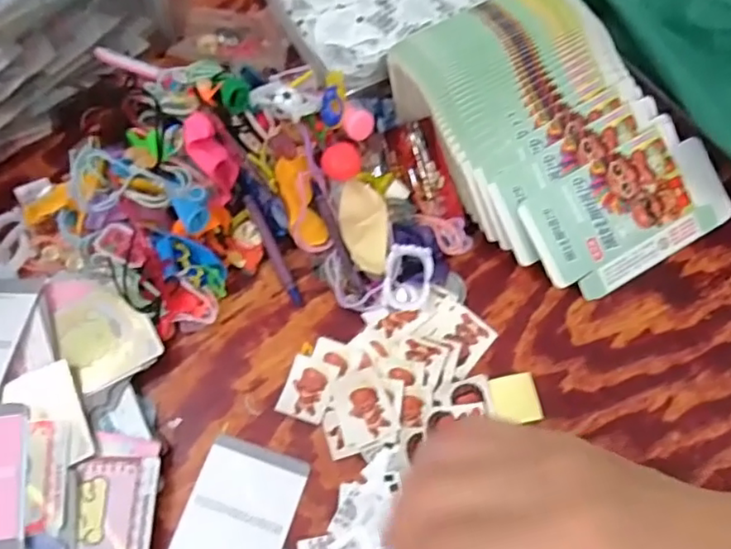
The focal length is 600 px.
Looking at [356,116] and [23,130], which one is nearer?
[356,116]

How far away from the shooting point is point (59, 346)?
1.267 feet

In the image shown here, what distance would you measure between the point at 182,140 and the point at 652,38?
335mm

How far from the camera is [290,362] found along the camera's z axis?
400 millimetres

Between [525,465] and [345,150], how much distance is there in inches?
10.01

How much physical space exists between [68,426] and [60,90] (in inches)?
9.92

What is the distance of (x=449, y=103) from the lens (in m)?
0.38

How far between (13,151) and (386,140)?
286 mm

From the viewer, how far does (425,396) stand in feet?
1.26

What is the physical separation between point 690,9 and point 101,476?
53.7cm

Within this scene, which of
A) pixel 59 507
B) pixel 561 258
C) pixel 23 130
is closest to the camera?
pixel 59 507

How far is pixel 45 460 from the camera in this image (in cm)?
35.8

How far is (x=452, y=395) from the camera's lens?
0.38 metres

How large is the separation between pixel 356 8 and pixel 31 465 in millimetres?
390

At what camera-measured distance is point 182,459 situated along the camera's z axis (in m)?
0.38

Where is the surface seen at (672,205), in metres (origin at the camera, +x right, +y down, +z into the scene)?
(0.211, -0.047, 0.414)

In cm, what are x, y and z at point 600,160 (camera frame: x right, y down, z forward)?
(15.9, -7.7, 40.6)

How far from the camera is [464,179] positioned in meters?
0.39

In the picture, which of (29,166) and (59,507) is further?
(29,166)

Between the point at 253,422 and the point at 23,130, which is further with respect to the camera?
the point at 23,130

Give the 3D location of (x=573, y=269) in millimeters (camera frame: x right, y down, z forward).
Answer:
(138, -4, 399)

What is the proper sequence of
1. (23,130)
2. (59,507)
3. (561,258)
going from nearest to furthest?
(59,507), (561,258), (23,130)

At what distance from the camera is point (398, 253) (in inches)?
15.45
